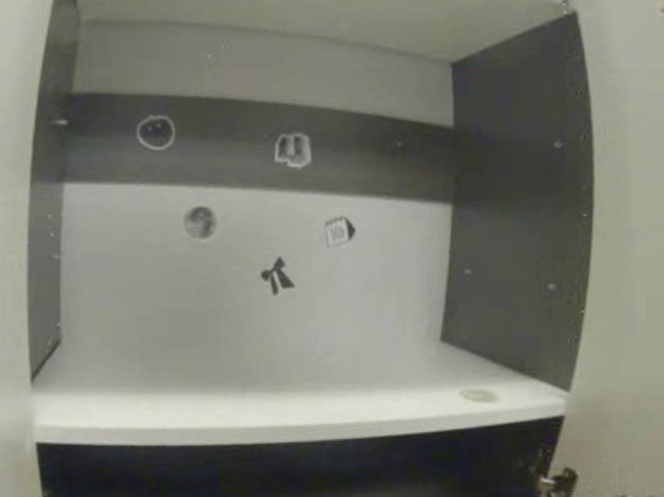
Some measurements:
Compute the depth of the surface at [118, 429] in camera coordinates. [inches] Roughly 12.9 inches
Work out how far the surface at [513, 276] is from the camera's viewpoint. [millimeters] Roughly 569 millimeters
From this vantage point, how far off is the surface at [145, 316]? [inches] Roughly 21.8 inches
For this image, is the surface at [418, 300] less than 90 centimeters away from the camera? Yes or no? Yes
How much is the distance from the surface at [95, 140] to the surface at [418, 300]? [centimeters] Roughly 44.4 centimeters
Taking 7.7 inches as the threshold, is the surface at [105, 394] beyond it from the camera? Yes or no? Yes
